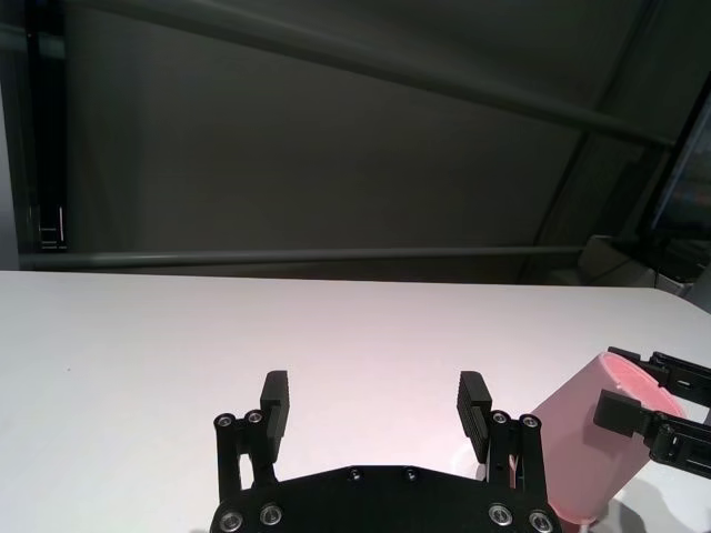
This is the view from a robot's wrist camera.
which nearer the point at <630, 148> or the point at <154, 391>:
The point at <154, 391>.
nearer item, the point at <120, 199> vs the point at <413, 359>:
The point at <413, 359>.
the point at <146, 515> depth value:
222 mm.
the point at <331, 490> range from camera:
103 mm.
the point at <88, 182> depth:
756 mm.
